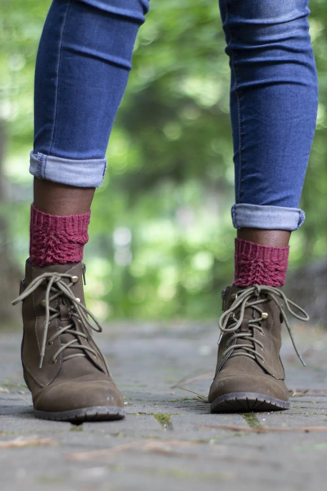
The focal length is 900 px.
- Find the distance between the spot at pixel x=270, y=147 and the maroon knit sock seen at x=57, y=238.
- 298 mm
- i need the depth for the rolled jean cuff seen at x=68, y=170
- 1052 mm
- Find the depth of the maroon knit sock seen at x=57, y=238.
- 1065 mm
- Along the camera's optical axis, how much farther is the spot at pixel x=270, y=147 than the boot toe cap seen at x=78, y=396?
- 157 mm
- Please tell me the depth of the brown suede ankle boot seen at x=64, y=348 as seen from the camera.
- 1057 mm
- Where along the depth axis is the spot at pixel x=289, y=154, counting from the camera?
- 1149 mm
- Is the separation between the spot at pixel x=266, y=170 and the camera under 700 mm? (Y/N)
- N
